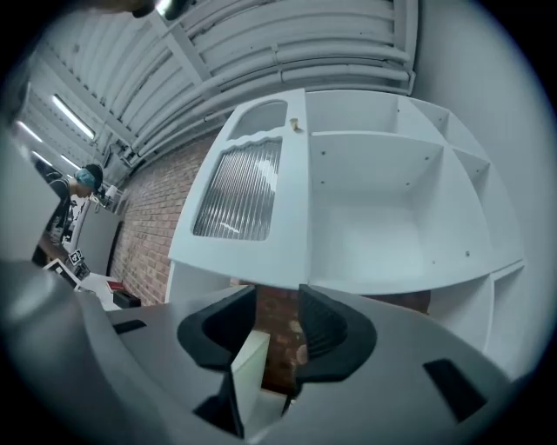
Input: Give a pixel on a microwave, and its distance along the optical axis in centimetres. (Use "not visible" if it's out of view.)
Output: not visible
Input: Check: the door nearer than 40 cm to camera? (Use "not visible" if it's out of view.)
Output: yes
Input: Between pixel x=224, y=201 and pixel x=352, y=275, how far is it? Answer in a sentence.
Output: The distance is about 42.1 cm.
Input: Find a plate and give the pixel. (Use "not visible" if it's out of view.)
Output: not visible
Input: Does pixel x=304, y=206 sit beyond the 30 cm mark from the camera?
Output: no
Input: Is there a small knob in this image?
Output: yes
